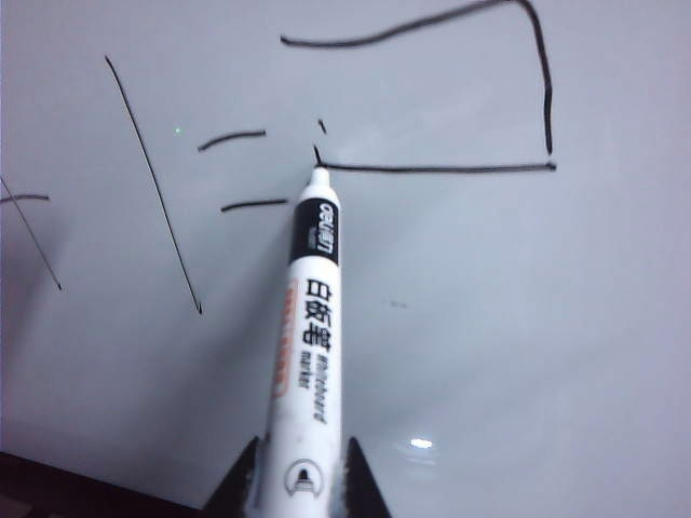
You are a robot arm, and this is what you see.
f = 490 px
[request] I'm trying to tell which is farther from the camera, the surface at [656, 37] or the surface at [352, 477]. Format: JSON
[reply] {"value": "surface at [656, 37]"}
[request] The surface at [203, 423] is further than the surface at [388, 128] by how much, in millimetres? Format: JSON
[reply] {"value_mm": 158}
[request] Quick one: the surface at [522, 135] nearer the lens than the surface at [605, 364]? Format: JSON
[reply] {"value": true}
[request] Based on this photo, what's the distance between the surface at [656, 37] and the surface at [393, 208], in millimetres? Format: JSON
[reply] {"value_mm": 93}
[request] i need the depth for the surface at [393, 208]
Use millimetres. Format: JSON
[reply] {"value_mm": 183}
